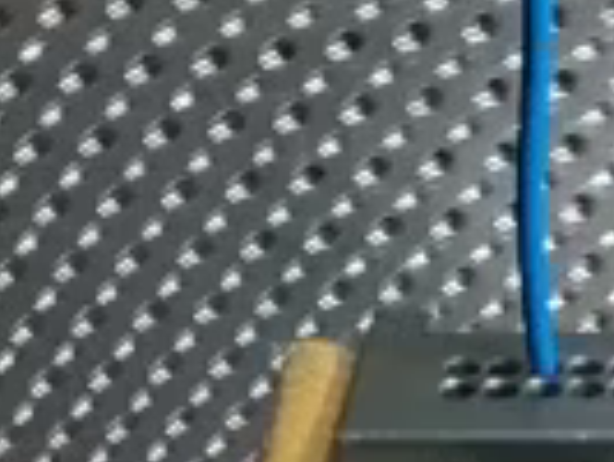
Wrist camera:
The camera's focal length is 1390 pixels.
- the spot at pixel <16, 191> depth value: 18 inches
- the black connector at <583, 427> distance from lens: 4 inches
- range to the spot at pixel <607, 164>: 16 inches
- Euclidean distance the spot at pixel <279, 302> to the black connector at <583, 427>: 13 inches
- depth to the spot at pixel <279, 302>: 18 inches
